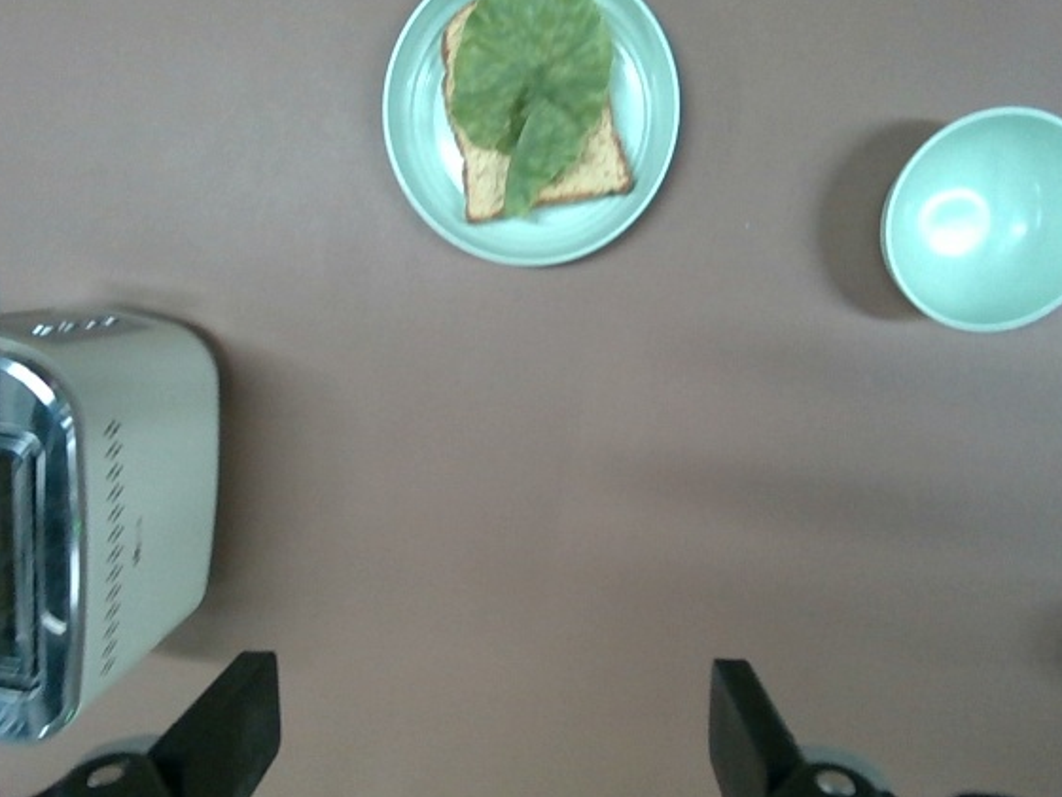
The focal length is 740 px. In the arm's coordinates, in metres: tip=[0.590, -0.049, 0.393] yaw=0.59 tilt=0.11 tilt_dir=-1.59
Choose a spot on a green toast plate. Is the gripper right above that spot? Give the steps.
Green toast plate: pixel (555, 233)
Where the gripper would land: (562, 407)
Error right in the picture ≈ -0.003 m
Error up in the picture ≈ 0.127 m
Picture right, in the arm's axes = (cos(yaw), sin(yaw)) = (cos(0.59), sin(0.59)) = (0.831, 0.556)
Picture up, in the arm's axes = (-sin(yaw), cos(yaw)) = (-0.556, 0.831)
Move = error right · picture right + error up · picture up = -0.003 · (0.831, 0.556) + 0.127 · (-0.556, 0.831) = (-0.073, 0.104) m
Goal = tip + move = (0.590, -0.049) + (-0.073, 0.104) = (0.517, 0.055) m
Length of the move = √((-0.073)² + 0.104²) = 0.127 m
Lined up (within 0.02 m)? 0.127 ≥ 0.02, so no
